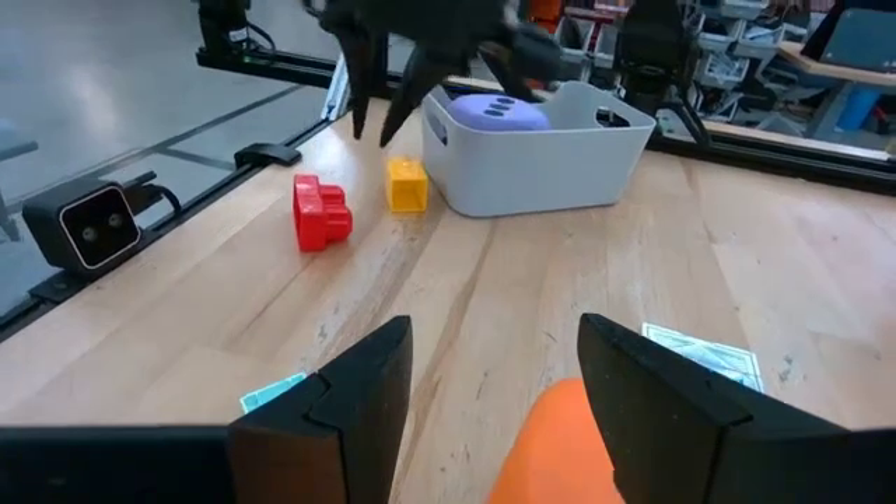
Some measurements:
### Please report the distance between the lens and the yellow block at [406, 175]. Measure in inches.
Looks like 15.2 in.

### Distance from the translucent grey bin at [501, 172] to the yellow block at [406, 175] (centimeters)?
Around 8.0 cm.

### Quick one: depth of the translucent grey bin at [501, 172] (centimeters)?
The camera is 37.2 cm from the translucent grey bin at [501, 172].

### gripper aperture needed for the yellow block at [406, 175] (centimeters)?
3.4 cm

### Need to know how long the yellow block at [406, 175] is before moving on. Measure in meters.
Somewhere around 0.050 m.

